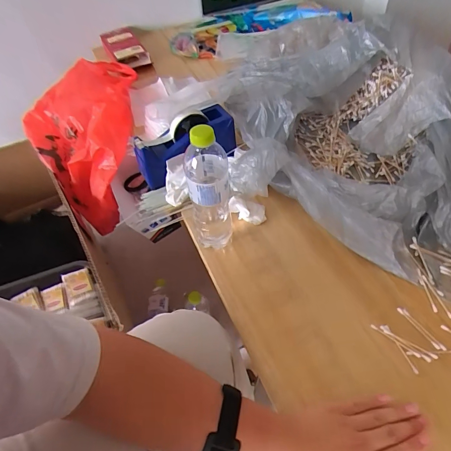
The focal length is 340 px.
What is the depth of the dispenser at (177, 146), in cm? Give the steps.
Endpoints: (138, 165), (233, 120)
Physical size ≈ 21.8 cm
Size in the image = √((233 − 138)² + (165 − 120)²) = 105 px
Distance = focal length × physical size / size in the image = 340 × 21.8 / 105 = 70.6 cm
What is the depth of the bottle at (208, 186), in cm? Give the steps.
Endpoints: (203, 124), (210, 247)
Physical size ≈ 19.8 cm
Size in the image = √((210 − 203)² + (247 − 124)²) = 123 px
Distance = focal length × physical size / size in the image = 340 × 19.8 / 123 = 54.7 cm
